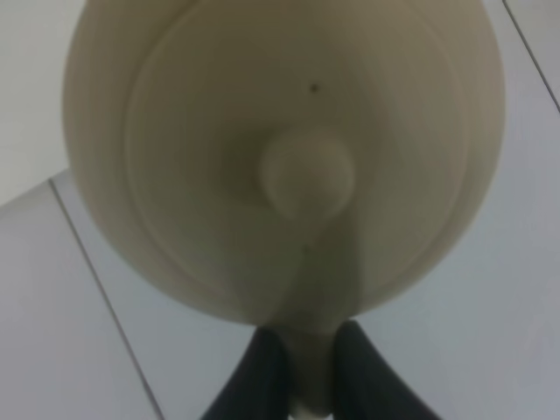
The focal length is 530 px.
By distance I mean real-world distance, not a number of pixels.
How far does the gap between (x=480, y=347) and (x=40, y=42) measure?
0.379 metres

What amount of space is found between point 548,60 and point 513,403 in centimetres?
27.3

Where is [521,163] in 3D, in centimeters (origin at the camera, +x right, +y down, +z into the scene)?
(18.9, -3.8, 42.5)

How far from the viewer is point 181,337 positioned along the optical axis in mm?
442

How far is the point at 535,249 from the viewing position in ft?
1.404

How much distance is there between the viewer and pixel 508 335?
432 millimetres

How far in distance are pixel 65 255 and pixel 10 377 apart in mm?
112

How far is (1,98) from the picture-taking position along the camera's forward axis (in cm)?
27.8

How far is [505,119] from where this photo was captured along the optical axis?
0.422 metres

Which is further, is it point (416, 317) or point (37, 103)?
point (416, 317)

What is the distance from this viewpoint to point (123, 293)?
447 millimetres

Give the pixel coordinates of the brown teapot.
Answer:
(280, 157)

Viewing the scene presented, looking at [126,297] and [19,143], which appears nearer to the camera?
[19,143]

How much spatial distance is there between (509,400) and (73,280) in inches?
14.54

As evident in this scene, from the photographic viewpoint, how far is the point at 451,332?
1.428 ft

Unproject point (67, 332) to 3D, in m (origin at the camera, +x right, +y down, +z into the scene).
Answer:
(-0.178, 0.101, 0.447)

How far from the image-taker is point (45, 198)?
0.456m
